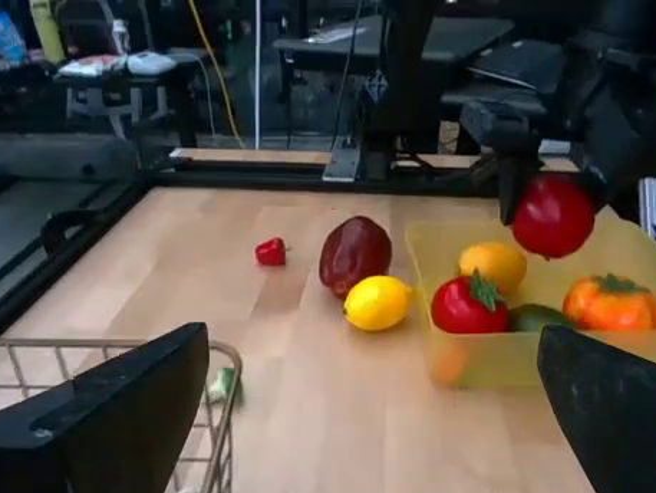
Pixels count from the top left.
Held up as a printed transparency and seen from its printed side, which side of the tomato at 553,217 would the lemon at 378,301 be on, left or right?
left
If a robot used the tomato at 553,217's position as its estimate of where the lemon at 378,301 is, which way would that estimate be off in the image, left or right?
right
If you stood behind the camera looking the way it points, which hand would be on the side of the orange pumpkin at 610,303: right or left?
right
